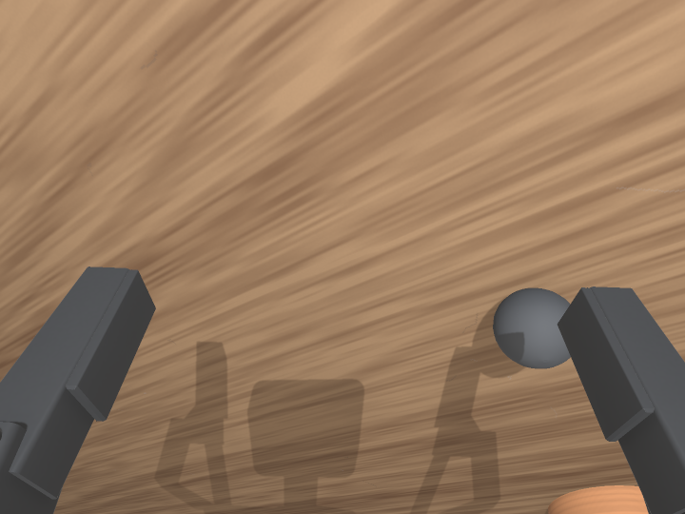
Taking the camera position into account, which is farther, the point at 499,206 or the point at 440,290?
the point at 440,290

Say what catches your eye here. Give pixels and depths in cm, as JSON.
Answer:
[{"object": "ball", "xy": [532, 327], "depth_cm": 15.1}]

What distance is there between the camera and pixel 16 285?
0.213 metres

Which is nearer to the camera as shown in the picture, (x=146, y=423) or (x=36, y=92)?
(x=36, y=92)

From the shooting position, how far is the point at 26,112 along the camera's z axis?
148 millimetres

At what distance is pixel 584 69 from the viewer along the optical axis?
4.62 inches

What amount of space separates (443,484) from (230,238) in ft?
0.834

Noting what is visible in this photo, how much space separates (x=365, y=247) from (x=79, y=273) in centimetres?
14.4

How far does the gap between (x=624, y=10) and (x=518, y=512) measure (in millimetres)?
348

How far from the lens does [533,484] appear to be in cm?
28.8

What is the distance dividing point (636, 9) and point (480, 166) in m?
0.056

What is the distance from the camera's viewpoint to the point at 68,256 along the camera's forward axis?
0.195 meters

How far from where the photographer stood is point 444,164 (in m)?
0.141

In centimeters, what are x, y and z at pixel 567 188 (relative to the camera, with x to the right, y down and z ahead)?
(7.8, -2.4, 14.2)

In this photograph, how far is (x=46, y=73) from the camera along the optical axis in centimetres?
13.8

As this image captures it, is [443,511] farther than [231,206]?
Yes

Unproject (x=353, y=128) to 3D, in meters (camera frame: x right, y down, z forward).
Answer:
(0.004, -0.043, 0.137)

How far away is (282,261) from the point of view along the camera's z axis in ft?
0.590
